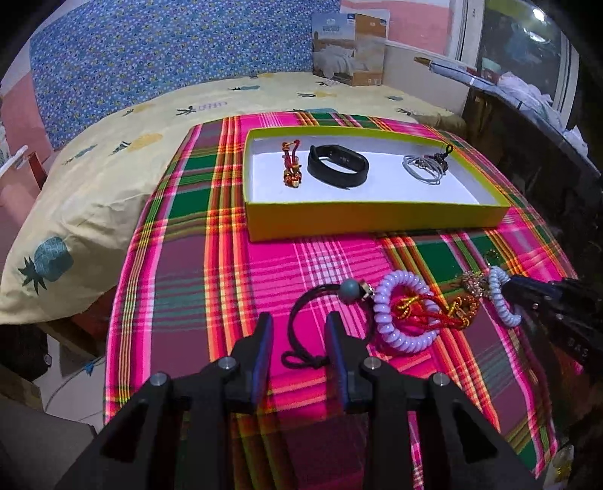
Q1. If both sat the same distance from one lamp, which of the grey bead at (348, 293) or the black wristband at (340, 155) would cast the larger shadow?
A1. the black wristband

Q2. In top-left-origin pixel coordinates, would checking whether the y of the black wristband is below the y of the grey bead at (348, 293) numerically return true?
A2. yes

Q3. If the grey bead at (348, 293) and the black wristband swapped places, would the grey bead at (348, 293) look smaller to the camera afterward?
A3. yes

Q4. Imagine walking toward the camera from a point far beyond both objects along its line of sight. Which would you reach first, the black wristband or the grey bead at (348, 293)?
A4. the black wristband

